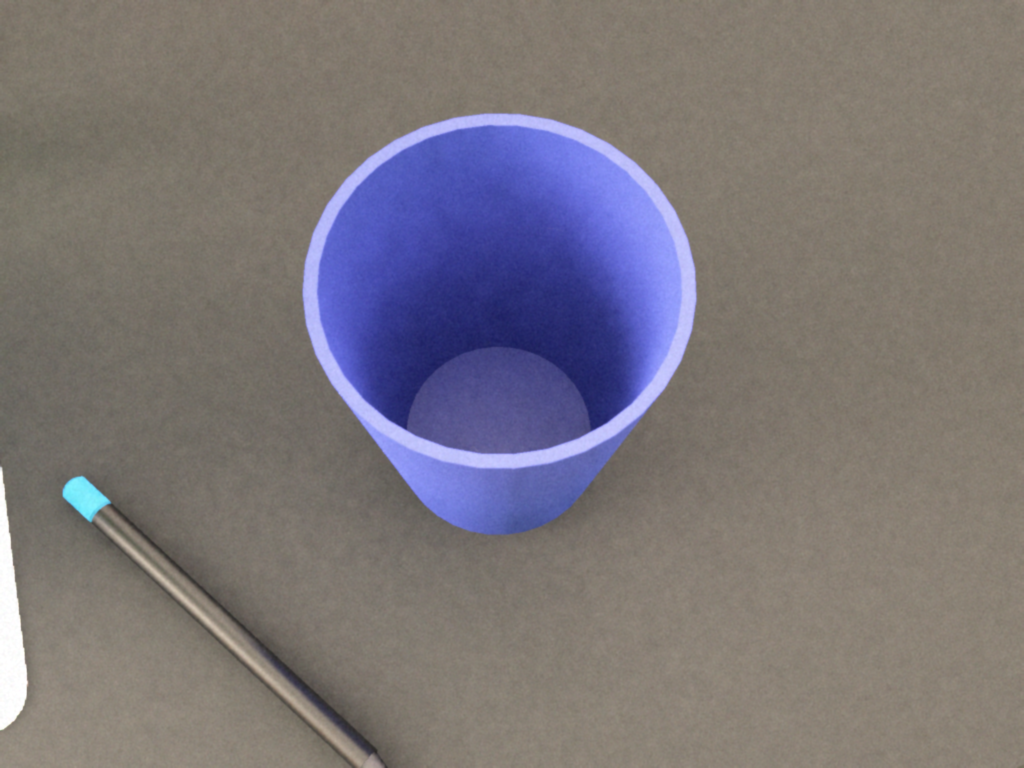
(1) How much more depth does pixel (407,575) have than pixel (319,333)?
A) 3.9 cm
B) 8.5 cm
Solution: B) 8.5 cm
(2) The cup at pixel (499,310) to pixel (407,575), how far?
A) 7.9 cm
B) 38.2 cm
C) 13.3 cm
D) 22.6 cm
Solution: A) 7.9 cm
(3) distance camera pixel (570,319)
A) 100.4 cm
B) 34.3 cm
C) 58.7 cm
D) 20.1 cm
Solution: B) 34.3 cm
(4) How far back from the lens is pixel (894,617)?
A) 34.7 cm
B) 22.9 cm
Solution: A) 34.7 cm
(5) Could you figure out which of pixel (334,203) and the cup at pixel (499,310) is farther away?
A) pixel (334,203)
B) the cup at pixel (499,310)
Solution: B) the cup at pixel (499,310)
